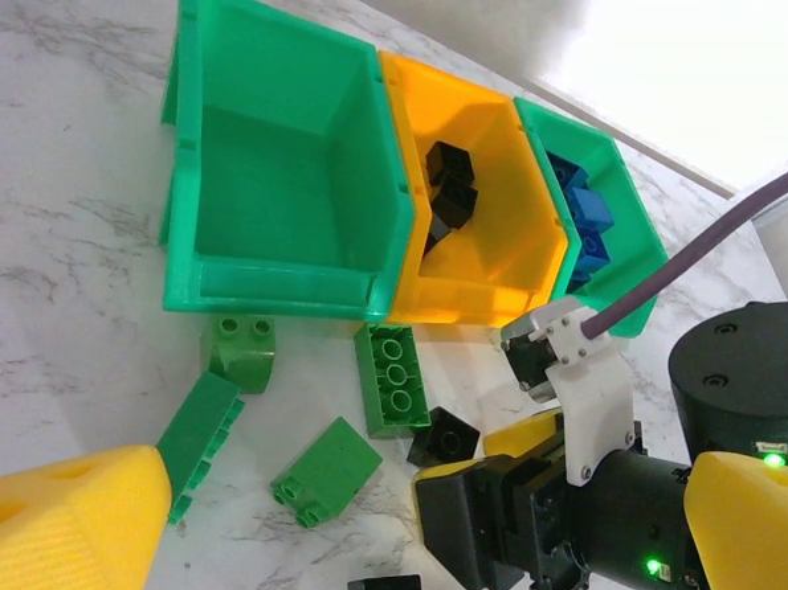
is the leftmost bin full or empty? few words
Empty, open at the top

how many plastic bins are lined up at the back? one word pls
Three

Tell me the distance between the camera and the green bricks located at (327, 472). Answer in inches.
9.6 in

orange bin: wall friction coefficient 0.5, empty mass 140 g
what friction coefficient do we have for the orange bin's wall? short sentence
The orange bin's wall friction coefficient is 0.5.

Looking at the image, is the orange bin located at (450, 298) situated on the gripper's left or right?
right

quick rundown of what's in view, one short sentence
Plastic bins, toy bricks in a few colours, a black robot arm with a cable and yellow gripper fingers on a marbled surface.

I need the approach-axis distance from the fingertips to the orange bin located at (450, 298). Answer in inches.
8.6 in

